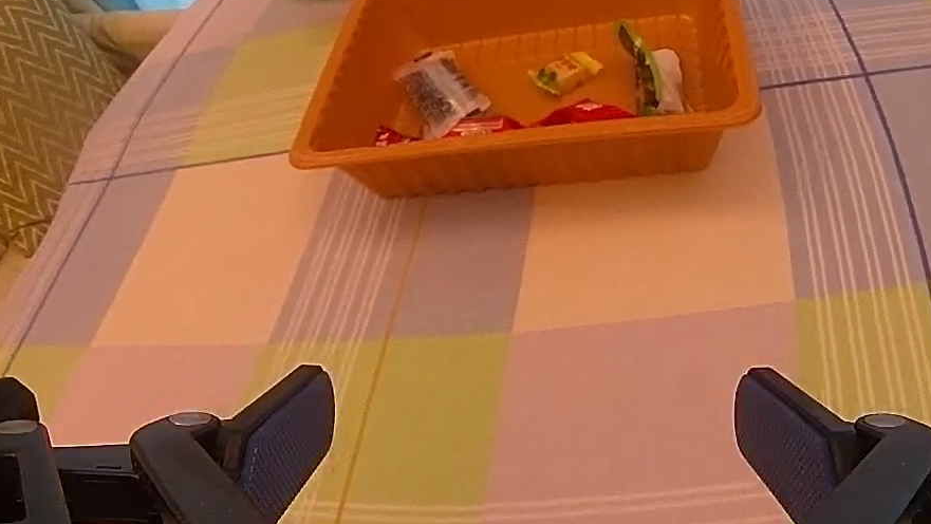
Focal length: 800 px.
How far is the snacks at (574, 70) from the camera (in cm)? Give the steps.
Actual span ~ 4.6 cm
Edge pixels: (538, 88), (597, 60)
Apparent span = sqrt((597 - 538)**2 + (88 - 60)**2) = 65 px
Distance = focal length * actual span / apparent span = 800 * 4.6 / 65 = 56.6 cm
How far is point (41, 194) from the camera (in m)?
1.12
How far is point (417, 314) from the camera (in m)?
0.43
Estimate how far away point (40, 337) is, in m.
0.48
